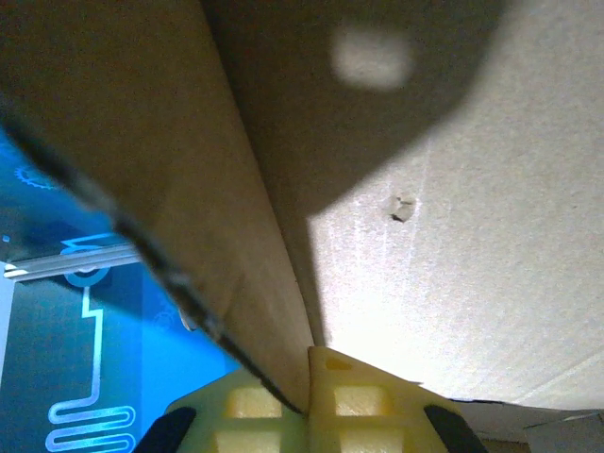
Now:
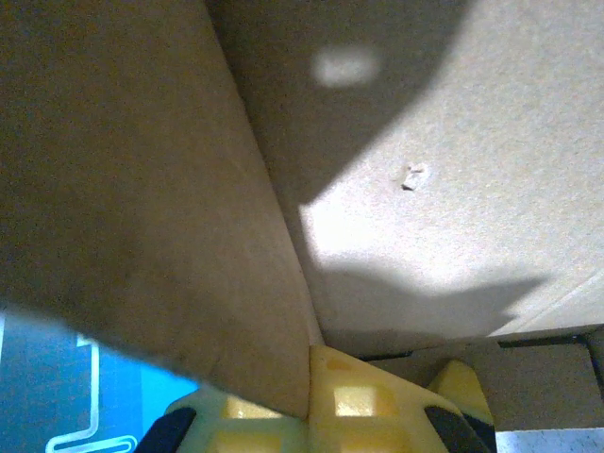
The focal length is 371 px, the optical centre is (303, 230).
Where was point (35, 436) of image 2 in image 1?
[38, 401]
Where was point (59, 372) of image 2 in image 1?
[64, 341]
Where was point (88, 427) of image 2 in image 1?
[89, 395]
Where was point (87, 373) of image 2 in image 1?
[90, 344]
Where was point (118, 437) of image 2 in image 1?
[118, 407]
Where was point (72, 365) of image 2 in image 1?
[76, 336]
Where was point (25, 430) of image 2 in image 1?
[29, 395]
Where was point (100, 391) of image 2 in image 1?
[102, 362]
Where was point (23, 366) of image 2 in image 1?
[29, 334]
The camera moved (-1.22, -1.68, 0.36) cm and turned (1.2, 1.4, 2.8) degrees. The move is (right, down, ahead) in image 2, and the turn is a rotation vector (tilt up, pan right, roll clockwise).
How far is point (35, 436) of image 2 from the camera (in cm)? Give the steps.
Match in image 1: (38, 401)
Lens distortion: small
With the camera's turn undone = (38, 401) rotated by (-1.2, -1.4, -2.8) degrees = (30, 427)
Shift in y = 427 - 436 = -9 px, too small to triangulate
Estimated depth: about 78.3 cm
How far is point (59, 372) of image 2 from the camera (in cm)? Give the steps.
Match in image 1: (64, 341)
Lens distortion: small
With the camera's turn undone = (64, 341) rotated by (-1.2, -1.4, -2.8) degrees = (55, 363)
Shift in y = 363 - 372 = -9 px, too small to triangulate
Estimated depth: about 82.9 cm
